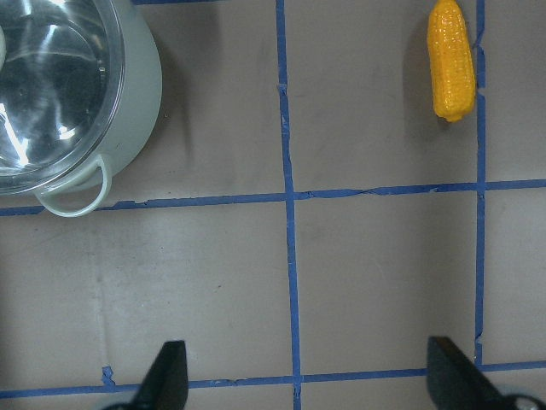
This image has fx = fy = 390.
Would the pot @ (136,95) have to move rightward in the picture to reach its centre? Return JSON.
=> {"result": "yes"}
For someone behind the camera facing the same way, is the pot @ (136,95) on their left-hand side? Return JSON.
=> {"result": "yes"}
